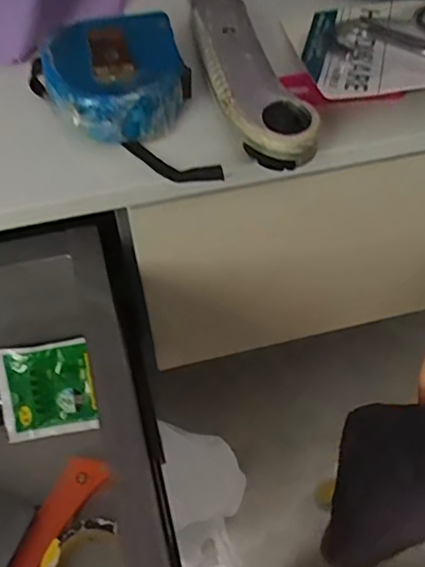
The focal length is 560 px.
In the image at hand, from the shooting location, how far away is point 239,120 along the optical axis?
271mm

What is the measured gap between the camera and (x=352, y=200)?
1.117 ft

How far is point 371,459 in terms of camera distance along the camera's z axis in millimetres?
284

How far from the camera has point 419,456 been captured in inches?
10.76

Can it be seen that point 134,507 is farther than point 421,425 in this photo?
Yes

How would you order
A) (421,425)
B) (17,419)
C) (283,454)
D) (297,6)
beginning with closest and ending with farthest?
(421,425), (297,6), (17,419), (283,454)

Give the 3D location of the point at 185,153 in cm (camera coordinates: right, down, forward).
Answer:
(-1.4, -6.8, 30.0)

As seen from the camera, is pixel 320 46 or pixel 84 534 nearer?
pixel 320 46

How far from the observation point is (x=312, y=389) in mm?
695

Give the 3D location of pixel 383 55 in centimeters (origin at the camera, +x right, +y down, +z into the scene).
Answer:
(8.9, -11.8, 30.1)

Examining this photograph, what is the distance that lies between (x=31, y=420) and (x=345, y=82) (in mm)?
309

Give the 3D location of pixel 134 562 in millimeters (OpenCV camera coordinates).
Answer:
(-52, 184, 359)

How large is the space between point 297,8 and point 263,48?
62mm

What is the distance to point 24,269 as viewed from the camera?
0.332m

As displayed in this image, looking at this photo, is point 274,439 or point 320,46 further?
point 274,439

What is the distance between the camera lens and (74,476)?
14.94 inches

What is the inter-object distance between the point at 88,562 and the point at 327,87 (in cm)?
32.0

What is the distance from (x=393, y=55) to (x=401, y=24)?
3.1cm

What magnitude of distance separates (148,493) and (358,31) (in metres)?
0.314

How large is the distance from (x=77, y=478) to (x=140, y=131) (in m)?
0.237

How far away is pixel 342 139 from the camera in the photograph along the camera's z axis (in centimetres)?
28.9

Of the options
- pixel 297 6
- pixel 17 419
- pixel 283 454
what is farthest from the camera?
pixel 283 454

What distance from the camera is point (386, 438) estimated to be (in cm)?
27.7
